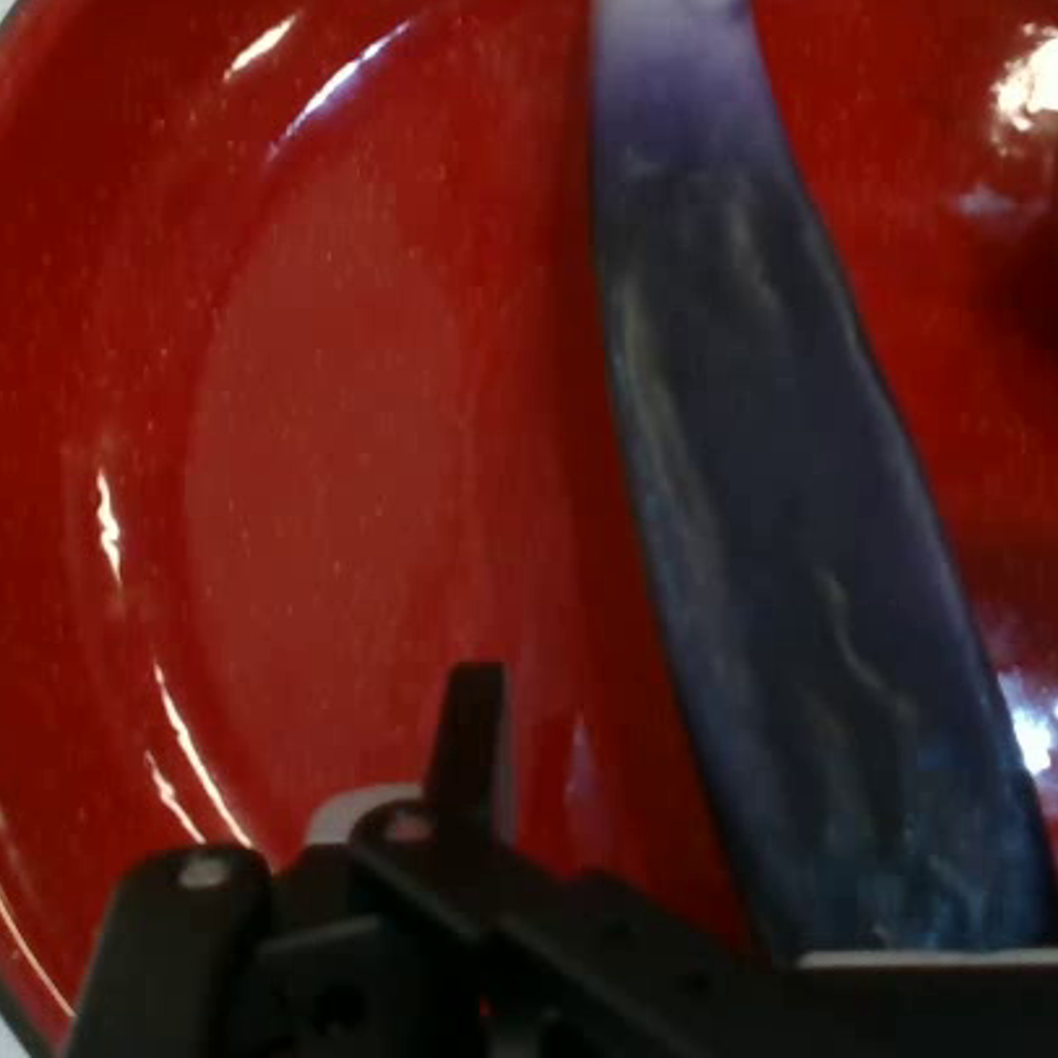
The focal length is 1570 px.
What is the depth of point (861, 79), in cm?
25.1
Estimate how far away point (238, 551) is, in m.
0.238
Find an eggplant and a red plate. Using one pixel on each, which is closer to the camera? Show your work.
Eggplant: at (871, 798), depth: about 17.9 cm
Red plate: at (235, 444), depth: about 24.3 cm
Compare the depths: 17.9 < 24.3
Closer to the camera: eggplant
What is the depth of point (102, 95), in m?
0.240
